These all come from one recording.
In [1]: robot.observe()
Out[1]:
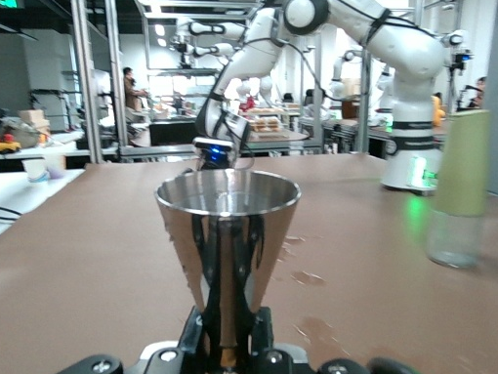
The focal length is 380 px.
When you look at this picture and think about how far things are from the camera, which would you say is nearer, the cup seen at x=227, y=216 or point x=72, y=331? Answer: the cup seen at x=227, y=216
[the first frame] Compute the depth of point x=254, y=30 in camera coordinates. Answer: ~96.1cm
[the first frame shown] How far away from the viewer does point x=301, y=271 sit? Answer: ~58.1cm
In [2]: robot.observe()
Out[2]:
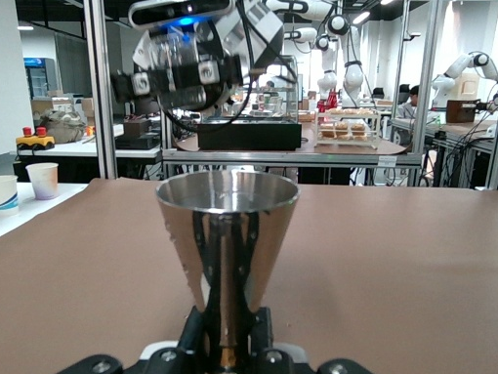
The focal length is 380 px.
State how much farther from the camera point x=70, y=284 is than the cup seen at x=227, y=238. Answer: ~44.9cm
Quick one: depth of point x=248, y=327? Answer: ~12.8cm
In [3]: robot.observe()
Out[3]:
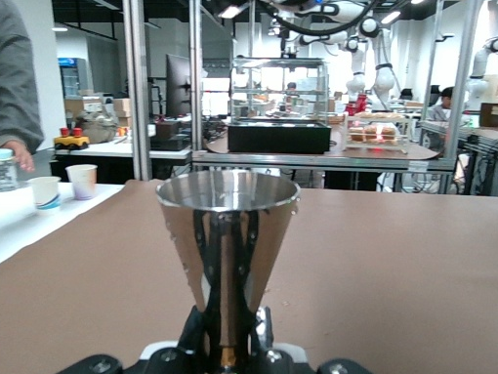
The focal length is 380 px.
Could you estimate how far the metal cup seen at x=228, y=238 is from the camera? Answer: ~10.2cm
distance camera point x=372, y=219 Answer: ~88.8cm
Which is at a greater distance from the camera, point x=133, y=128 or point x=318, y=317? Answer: point x=133, y=128
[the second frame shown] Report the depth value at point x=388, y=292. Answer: ~53.7cm
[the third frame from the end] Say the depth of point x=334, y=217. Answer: ~83.5cm
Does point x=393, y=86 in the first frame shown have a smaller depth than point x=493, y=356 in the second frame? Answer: no
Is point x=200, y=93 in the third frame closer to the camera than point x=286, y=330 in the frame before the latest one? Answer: no
